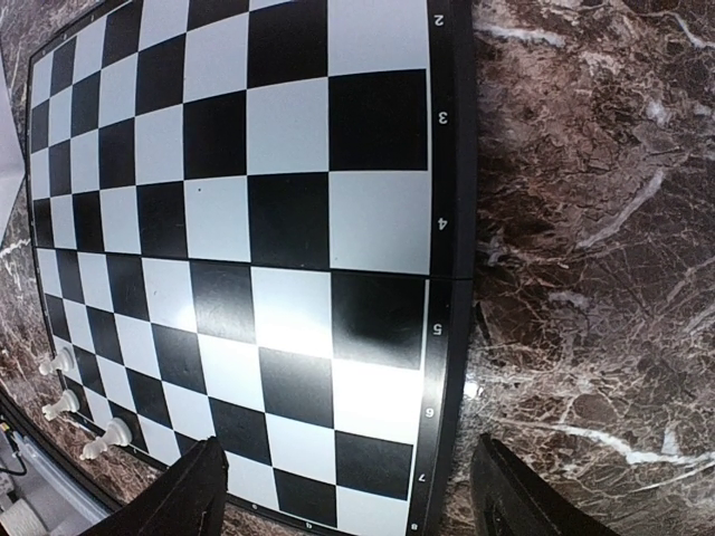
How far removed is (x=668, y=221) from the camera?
0.318 feet

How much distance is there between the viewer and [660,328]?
0.104 m

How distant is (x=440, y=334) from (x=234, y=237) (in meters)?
0.081

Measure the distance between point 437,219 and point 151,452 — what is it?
0.696 ft

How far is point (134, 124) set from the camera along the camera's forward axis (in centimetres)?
14.6

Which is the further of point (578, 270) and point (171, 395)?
point (171, 395)

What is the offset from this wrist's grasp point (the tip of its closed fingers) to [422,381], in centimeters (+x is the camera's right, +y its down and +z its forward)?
(2.5, -1.4, 3.0)

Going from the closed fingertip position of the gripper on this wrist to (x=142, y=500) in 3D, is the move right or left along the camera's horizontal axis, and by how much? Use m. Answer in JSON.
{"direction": "left", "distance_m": 0.043}

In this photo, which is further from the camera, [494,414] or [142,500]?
[494,414]

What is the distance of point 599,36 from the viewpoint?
0.092 metres

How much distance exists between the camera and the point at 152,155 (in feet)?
0.475

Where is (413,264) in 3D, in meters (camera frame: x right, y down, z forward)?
(0.020, -0.002, 0.116)

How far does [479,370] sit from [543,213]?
0.198ft

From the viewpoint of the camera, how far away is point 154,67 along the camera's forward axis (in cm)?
13.6

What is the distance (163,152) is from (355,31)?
91mm

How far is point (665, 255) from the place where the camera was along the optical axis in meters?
0.099

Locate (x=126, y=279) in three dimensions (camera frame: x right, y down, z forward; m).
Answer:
(-0.108, 0.005, 0.167)

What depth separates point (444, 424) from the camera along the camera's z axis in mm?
125

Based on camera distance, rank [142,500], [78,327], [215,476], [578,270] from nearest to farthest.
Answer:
[142,500]
[215,476]
[578,270]
[78,327]

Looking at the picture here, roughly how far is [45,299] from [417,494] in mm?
262

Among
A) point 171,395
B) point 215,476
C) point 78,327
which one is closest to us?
point 215,476

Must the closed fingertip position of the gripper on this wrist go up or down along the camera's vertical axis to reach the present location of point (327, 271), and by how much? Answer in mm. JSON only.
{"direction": "up", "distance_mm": 51}

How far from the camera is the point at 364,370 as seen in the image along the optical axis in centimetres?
13.0

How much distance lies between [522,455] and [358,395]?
0.242 ft

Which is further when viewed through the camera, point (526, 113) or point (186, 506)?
point (526, 113)

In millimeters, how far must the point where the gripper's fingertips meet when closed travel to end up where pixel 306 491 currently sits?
81

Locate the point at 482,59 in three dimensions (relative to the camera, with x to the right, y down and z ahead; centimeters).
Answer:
(4.5, -7.0, 10.9)
